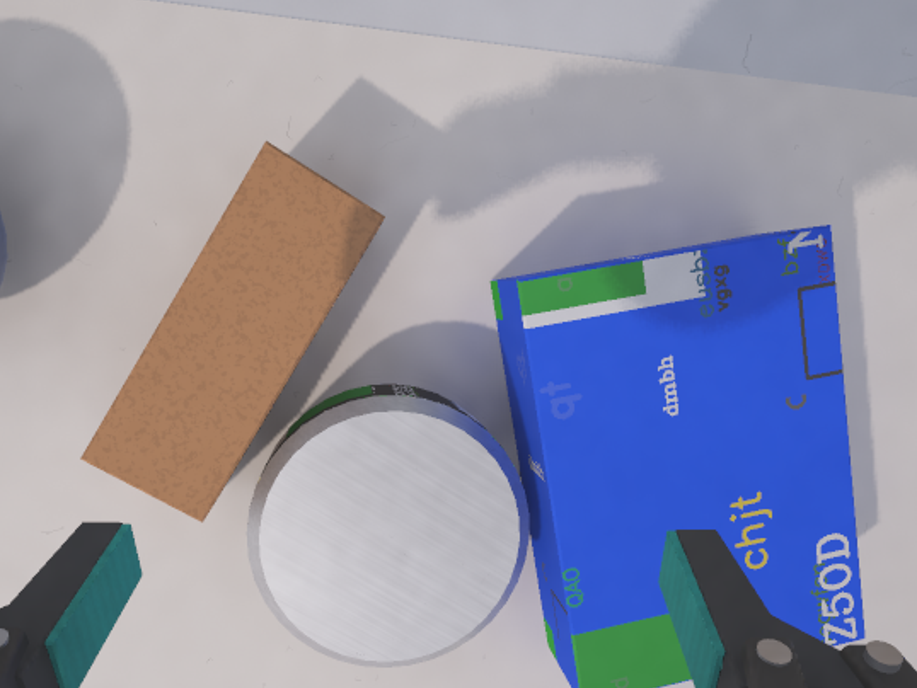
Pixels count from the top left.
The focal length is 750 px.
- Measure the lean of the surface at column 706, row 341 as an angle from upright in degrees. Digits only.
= 90
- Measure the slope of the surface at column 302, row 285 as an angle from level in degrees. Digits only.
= 0
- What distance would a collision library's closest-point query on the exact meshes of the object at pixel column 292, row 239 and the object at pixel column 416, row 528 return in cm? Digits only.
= 0.7
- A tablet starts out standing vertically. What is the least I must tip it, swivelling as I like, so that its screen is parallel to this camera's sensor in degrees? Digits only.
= 81
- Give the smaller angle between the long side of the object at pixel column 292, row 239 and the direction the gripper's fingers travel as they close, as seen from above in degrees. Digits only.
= 59
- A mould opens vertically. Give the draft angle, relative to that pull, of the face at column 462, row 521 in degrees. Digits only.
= 90
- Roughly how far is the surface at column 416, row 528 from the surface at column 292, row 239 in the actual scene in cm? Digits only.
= 9.0
